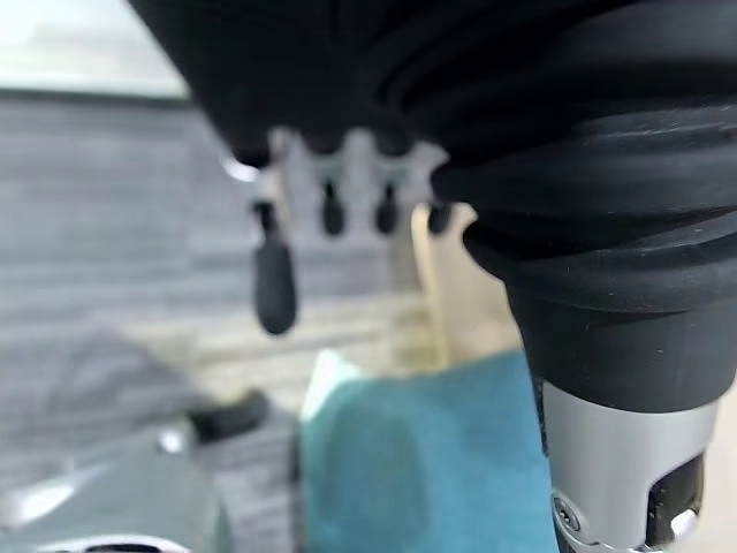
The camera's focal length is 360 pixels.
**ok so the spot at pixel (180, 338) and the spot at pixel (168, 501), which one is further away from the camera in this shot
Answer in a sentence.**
Comparing the spot at pixel (180, 338) with the spot at pixel (168, 501), the object at greater depth is the spot at pixel (180, 338).

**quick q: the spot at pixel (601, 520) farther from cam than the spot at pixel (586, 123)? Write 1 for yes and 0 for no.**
1

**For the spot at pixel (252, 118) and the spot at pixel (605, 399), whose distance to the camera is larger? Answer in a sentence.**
Checking the spot at pixel (252, 118) against the spot at pixel (605, 399), the farther from the camera turns out to be the spot at pixel (252, 118).

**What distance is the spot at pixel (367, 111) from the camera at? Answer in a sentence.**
From the look of it, the spot at pixel (367, 111) is 8.6 centimetres from the camera.

